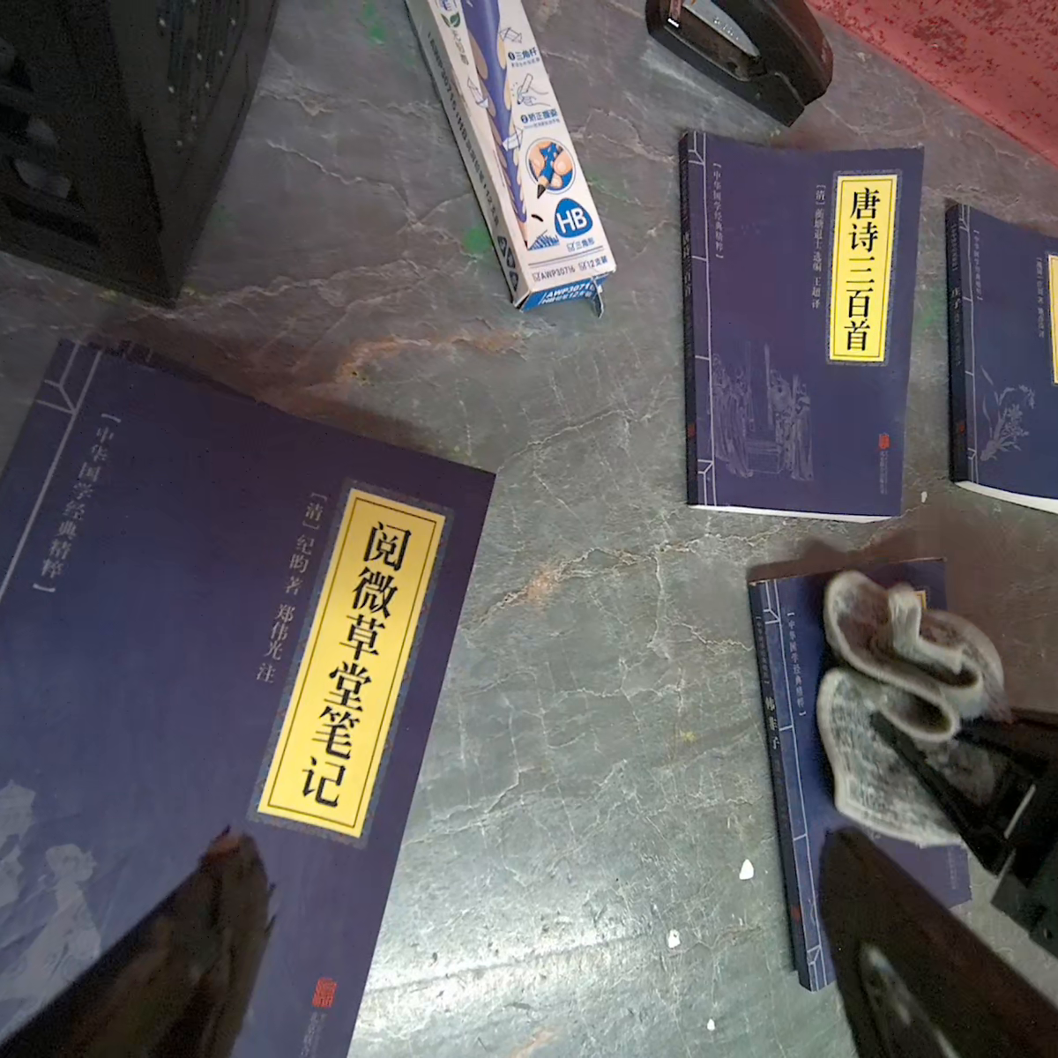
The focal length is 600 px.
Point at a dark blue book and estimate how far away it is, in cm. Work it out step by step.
Position in the image: (1035, 394)
Edge pixels: (1034, 231), (1038, 508)
Size in the image = sqrt((1038 - 1034)^2 + (508 - 231)^2) = 277 px
True size ≈ 19.2 cm
Distance from the camera = focal length * true size / size in the image = 600 * 19.2 / 277 = 41.6 cm
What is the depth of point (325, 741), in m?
0.17
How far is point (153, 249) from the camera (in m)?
0.17
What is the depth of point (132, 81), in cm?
12.1
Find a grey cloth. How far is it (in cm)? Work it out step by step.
Position in the image: (905, 644)
Edge pixels: (874, 704), (949, 613)
Size in the image = sqrt((949 - 874)^2 + (704 - 613)^2) = 118 px
True size ≈ 5.6 cm
Distance from the camera = focal length * true size / size in the image = 600 * 5.6 / 118 = 28.5 cm
